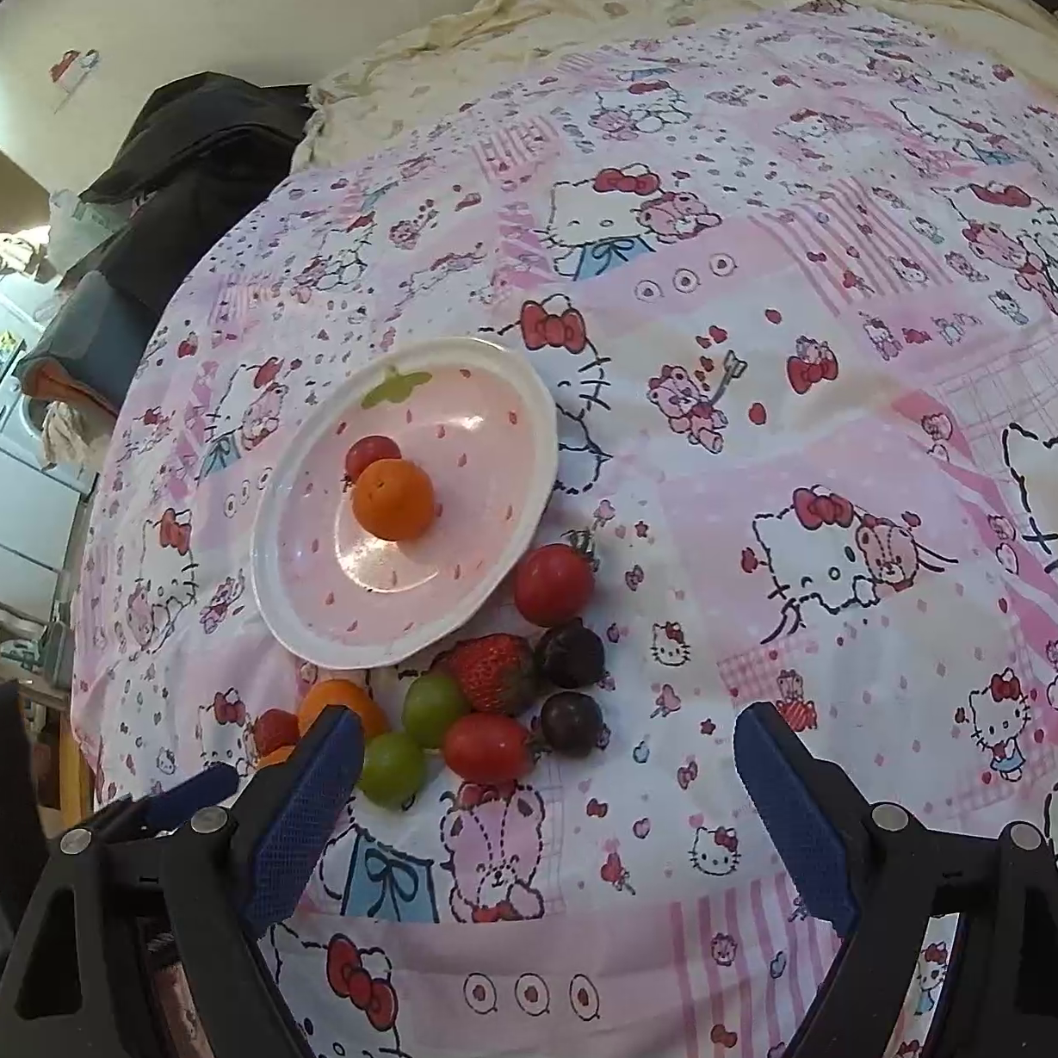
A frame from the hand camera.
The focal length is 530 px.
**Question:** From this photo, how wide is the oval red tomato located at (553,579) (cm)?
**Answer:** 3.2 centimetres.

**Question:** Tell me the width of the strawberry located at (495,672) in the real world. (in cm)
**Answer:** 3.3 centimetres.

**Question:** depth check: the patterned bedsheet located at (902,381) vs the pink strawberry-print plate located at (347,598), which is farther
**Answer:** The pink strawberry-print plate.

